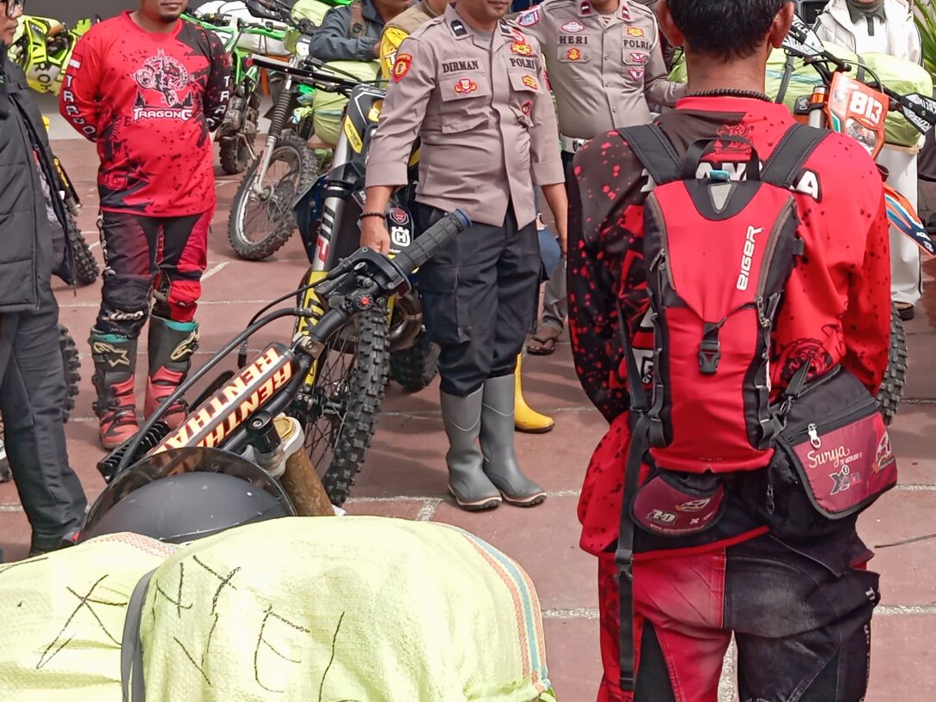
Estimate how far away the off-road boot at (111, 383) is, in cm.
610.0
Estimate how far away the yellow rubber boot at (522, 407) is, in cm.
613.1
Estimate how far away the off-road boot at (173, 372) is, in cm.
626.3
